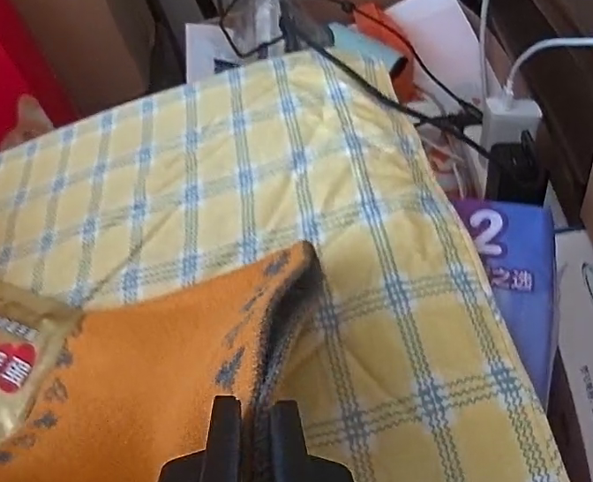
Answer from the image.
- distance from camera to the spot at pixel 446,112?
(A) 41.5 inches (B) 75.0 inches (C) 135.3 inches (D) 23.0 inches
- D
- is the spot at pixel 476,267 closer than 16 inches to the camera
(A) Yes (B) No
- A
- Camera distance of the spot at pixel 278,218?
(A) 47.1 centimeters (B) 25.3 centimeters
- B
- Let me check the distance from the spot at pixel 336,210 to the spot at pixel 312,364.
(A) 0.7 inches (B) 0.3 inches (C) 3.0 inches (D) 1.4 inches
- C
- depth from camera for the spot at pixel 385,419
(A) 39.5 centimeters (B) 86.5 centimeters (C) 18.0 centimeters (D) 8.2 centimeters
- C
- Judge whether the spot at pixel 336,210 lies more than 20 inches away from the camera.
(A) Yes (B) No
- B
